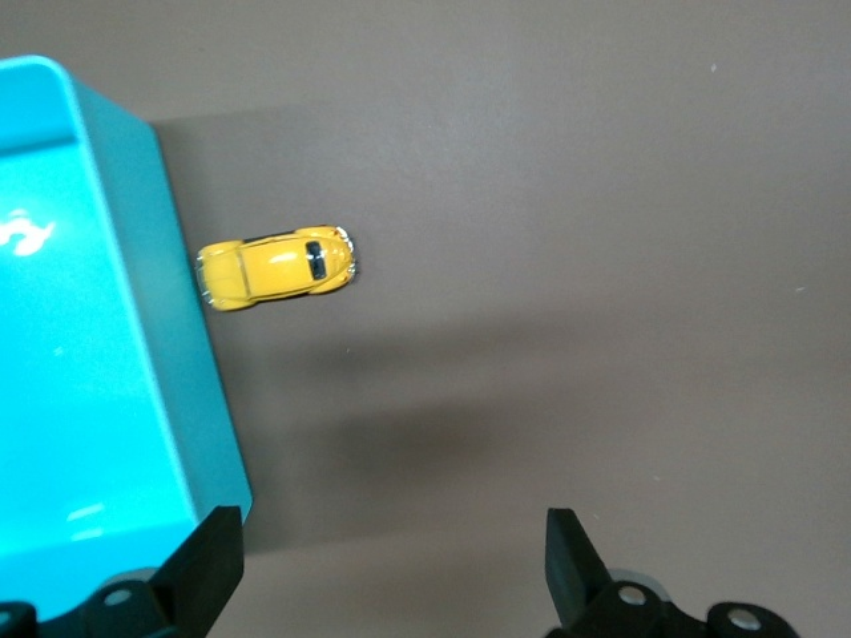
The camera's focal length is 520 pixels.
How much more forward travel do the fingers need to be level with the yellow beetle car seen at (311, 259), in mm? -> About 190 mm, forward only.
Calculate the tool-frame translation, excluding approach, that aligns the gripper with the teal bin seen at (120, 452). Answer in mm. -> It's 233 mm left and 59 mm down in the gripper's frame.
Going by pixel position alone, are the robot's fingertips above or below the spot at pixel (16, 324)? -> In the camera image, the robot's fingertips are below the spot at pixel (16, 324).
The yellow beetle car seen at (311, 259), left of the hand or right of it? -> The yellow beetle car seen at (311, 259)? left.
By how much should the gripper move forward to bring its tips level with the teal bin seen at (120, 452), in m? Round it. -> 0.23 m ahead.
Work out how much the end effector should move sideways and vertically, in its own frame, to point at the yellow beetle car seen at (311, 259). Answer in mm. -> It's 69 mm left and 89 mm up.
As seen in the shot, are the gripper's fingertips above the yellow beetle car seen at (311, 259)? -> No.
